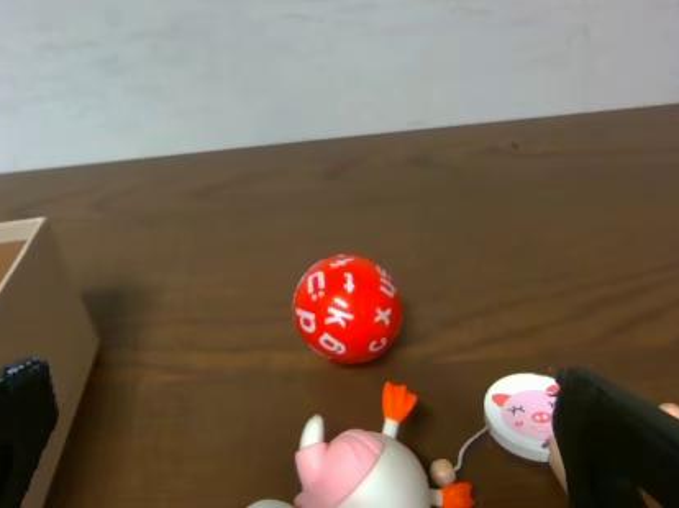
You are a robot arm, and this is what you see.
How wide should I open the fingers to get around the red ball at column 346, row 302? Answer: 58 mm
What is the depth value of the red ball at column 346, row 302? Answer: 283 mm
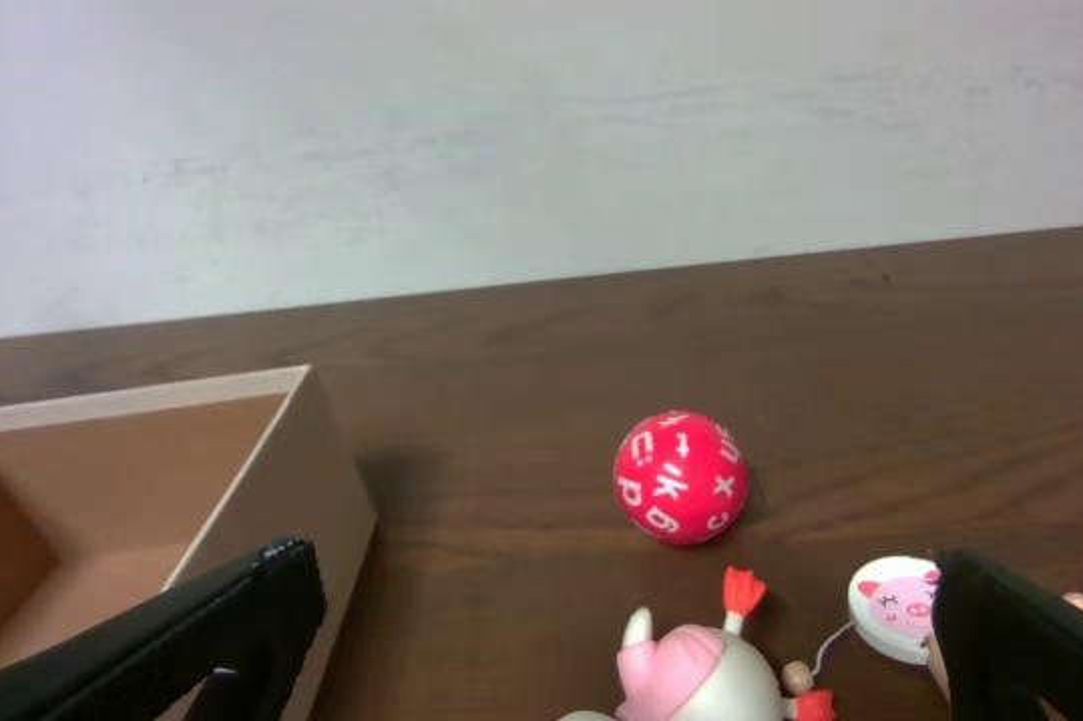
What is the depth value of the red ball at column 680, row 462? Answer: 284 mm
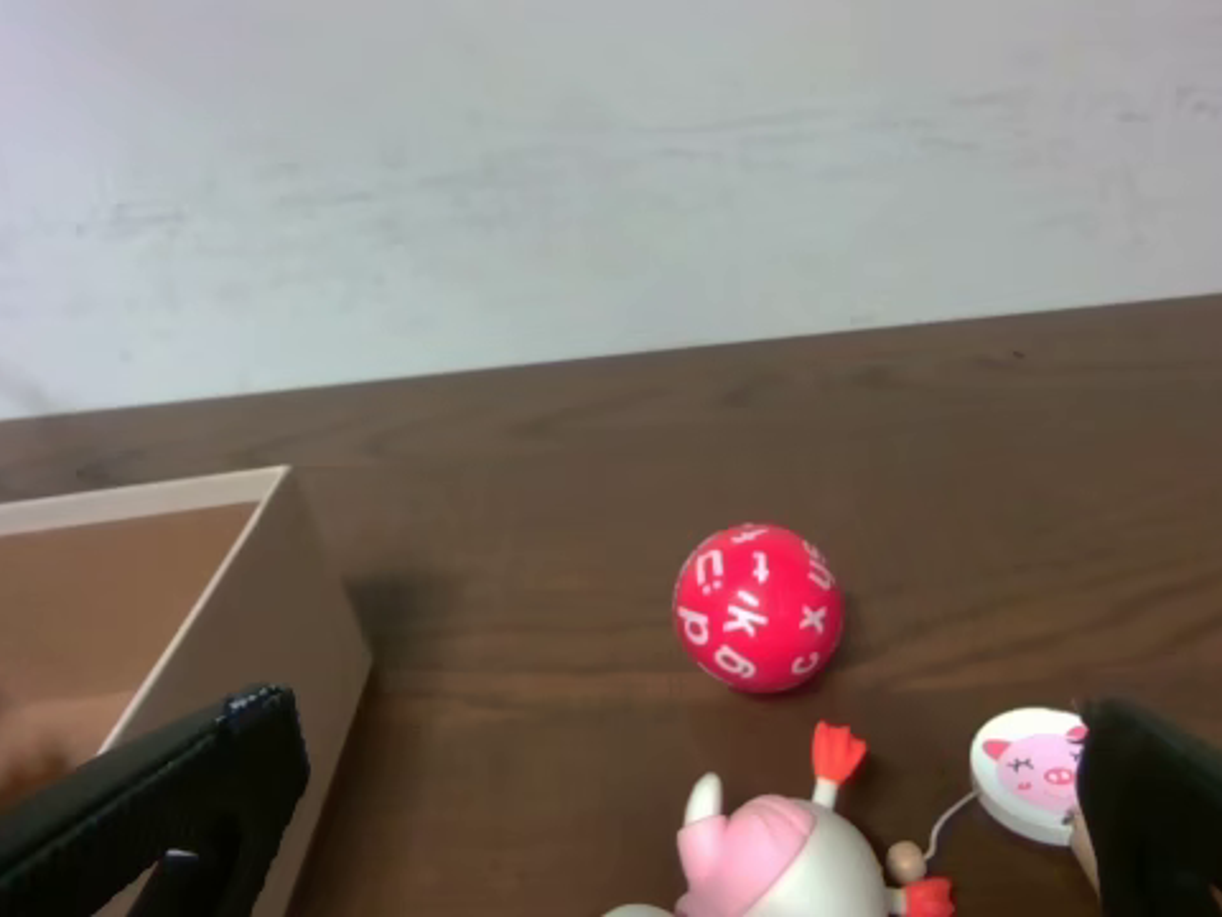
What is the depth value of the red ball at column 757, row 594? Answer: 284 mm
